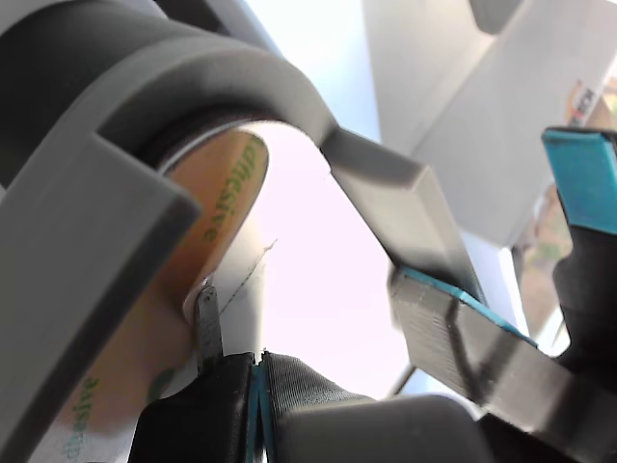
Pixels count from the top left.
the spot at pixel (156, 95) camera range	4 inches.
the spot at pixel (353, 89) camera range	11 inches.
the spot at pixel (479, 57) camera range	14 inches.
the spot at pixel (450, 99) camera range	14 inches.
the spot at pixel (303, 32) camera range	10 inches.
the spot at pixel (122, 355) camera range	4 inches.
